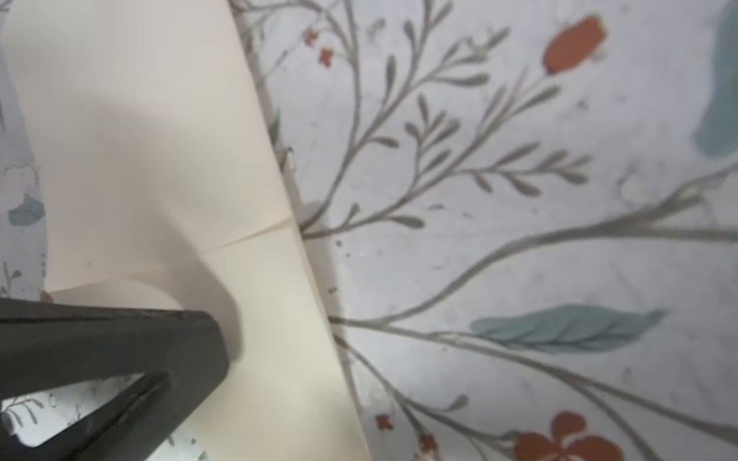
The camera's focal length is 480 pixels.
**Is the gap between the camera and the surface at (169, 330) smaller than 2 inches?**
no

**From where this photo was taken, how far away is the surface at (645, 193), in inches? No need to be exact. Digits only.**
4

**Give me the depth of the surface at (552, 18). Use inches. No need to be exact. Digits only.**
4

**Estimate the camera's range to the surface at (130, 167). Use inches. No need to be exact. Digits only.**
5

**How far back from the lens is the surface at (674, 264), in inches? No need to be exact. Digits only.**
3

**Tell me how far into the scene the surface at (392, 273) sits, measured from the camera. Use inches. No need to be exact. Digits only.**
4

